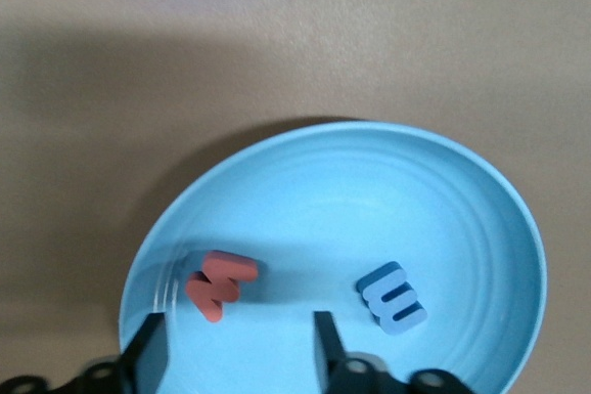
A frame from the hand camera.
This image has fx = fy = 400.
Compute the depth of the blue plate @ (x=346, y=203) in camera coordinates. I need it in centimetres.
18.1 centimetres.
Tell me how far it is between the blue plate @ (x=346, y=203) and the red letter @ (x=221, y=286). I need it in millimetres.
68 millimetres.
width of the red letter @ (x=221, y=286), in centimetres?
3.1 centimetres.
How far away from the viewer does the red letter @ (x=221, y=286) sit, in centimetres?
18.0 centimetres.
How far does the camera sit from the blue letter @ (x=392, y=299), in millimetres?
193 millimetres.
